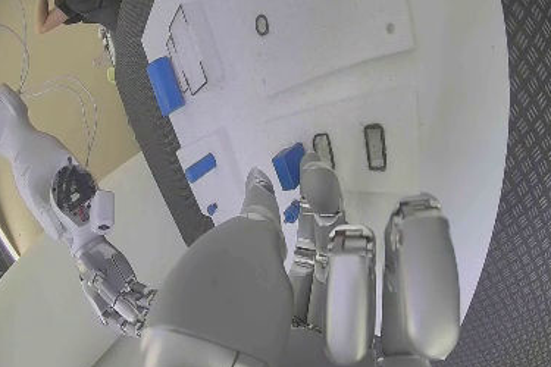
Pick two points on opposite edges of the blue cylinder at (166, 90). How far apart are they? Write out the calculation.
Actual size: about 6.1 cm
Opposite edges: (156, 58), (173, 110)
Apparent size = sqrt((173 - 156)^2 + (110 - 58)^2) = 55 px
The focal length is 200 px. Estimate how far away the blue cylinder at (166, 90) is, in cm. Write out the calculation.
Distance = focal length * actual size / apparent size = 200 * 6.1 / 55 = 22.2 cm
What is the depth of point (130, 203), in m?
1.296
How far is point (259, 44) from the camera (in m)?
0.123
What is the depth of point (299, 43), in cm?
10.4
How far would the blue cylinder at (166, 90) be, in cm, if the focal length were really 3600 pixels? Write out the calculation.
Distance = focal length * actual size / apparent size = 3600 * 6.1 / 55 = 399.3 cm
